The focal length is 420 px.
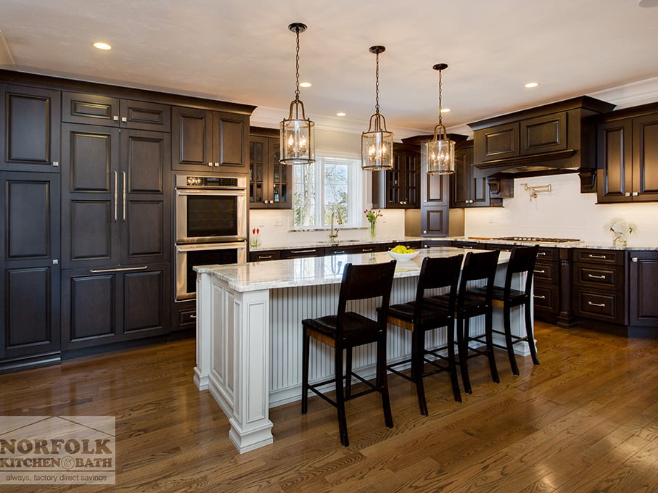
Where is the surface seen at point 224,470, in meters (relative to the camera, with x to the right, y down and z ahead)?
(-0.52, 1.12, 2.11)

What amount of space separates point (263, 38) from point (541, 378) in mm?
3389

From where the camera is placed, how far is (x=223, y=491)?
6.39 feet

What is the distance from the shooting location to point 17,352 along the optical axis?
3.59m

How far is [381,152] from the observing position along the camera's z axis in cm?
312

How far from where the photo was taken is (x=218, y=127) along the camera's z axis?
4.48 metres

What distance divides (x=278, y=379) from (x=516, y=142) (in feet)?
13.7

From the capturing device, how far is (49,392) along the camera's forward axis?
309cm

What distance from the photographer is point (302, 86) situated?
444 centimetres

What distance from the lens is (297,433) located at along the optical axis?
247cm

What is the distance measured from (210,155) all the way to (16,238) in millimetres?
1862

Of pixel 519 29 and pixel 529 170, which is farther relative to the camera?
pixel 529 170

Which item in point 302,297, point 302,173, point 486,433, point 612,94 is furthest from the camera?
point 302,173

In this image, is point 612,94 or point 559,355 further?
point 612,94

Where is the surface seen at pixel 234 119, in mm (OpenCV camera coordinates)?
(-1022, -1382, 4571)

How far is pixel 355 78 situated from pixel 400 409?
309 centimetres

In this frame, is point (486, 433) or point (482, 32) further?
point (482, 32)

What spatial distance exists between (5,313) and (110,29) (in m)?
2.46

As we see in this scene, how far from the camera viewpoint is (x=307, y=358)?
2.64m

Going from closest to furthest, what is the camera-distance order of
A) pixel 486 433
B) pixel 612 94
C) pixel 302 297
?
pixel 486 433, pixel 302 297, pixel 612 94

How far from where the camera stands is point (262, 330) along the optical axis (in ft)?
7.73

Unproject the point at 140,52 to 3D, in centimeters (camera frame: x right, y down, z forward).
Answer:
(-154, -159, 346)

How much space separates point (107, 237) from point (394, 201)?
3994 mm
